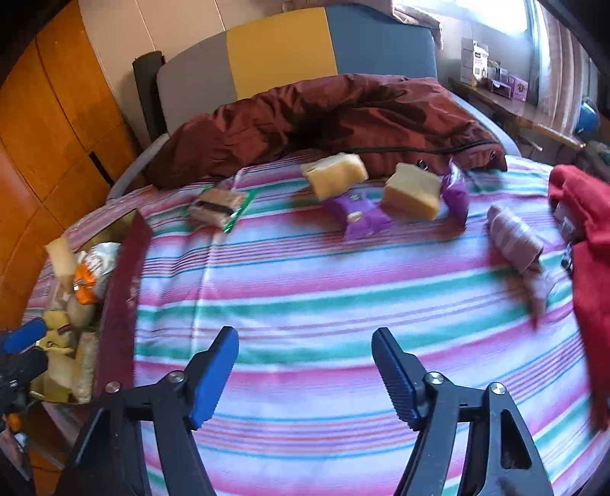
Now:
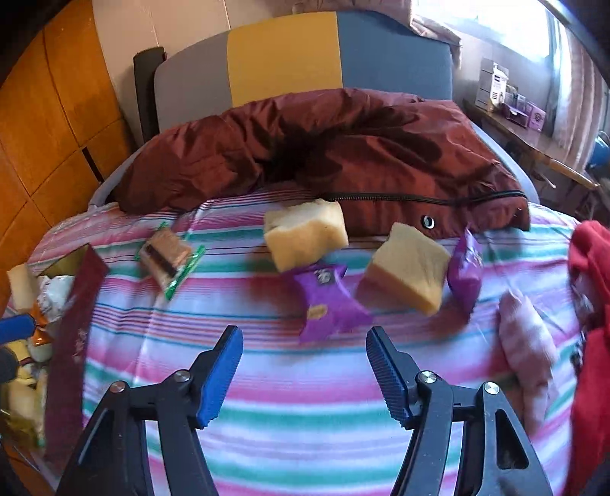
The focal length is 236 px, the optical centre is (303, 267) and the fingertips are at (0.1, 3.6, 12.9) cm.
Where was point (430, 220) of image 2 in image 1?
[424, 164]
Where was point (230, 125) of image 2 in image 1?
[262, 105]
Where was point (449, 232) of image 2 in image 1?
[440, 172]
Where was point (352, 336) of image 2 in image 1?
[381, 238]
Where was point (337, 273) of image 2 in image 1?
[363, 195]
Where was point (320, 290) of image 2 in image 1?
[354, 204]
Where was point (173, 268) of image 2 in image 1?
[230, 208]
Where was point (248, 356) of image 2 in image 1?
[305, 260]
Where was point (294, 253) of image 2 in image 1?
[330, 186]
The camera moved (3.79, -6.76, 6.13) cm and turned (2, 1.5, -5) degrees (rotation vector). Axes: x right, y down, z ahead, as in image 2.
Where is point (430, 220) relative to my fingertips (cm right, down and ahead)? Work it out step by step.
Same point in image 1: (424, 164)
Lens distortion: too large to triangulate
Depth by eye ~ 21.2 cm
Right of the camera ~ 12.9 cm
Down from the camera ~ -4.8 cm
Offset = (right, down, depth) - fingertips = (12.9, -4.8, 21.2) - (0.1, 3.6, 12.9) = (12.8, -8.4, 8.3) cm
Between the fingers? no
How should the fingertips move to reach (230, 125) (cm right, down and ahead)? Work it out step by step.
Same point in image 1: (262, 105)
Lens distortion: too large to triangulate
Depth by eye ~ 22.9 cm
Right of the camera ~ -8.5 cm
Down from the camera ~ -16.7 cm
Offset = (right, down, depth) - fingertips = (-8.5, -16.7, 22.9) - (0.1, 3.6, 12.9) = (-8.6, -20.3, 10.0) cm
Between the fingers? no
